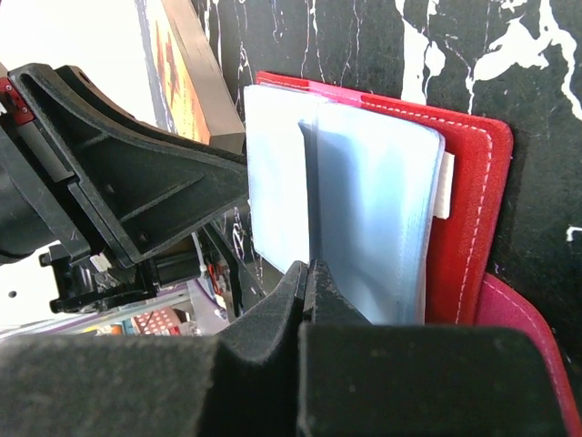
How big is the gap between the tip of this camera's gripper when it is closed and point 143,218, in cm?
10.9

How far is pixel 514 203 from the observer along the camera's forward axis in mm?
93

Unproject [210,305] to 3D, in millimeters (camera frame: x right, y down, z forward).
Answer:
(-114, 125, 579)

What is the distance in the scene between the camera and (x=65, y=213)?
193 mm

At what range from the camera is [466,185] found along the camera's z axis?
100 mm

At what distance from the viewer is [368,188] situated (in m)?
0.13

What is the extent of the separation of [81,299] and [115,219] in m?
0.23

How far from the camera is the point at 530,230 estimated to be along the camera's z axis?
0.09 metres

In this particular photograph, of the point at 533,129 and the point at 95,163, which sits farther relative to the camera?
the point at 95,163

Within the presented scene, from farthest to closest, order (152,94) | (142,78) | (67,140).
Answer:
(142,78) > (152,94) > (67,140)

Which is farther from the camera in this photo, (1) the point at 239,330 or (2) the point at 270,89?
(2) the point at 270,89

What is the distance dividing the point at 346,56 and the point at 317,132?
1.16 inches

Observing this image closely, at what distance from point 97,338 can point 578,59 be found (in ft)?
0.30

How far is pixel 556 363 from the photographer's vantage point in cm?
8.9

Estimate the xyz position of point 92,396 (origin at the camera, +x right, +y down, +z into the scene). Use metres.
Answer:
(-0.015, 0.014, 0.032)

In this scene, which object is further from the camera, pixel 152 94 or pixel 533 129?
pixel 152 94

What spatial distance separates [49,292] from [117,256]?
0.795 ft

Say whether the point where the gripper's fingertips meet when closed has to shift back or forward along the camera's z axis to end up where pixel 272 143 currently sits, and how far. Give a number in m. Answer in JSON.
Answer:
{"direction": "forward", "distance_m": 0.037}

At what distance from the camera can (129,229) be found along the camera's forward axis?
0.685 feet

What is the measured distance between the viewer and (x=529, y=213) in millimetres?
90

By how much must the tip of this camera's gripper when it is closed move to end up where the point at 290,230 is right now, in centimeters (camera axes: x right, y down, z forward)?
(-0.7, -1.4, 3.0)

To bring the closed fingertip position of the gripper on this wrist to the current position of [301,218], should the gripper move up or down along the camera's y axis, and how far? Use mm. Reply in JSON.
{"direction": "up", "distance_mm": 19}

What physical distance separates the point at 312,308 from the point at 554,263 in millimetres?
59

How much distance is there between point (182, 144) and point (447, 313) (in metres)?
0.17

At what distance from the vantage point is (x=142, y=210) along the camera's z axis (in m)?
0.21

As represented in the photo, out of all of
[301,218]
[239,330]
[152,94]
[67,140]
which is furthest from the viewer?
[152,94]

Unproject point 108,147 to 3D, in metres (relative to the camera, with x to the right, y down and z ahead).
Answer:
(-0.088, -0.035, 0.201)
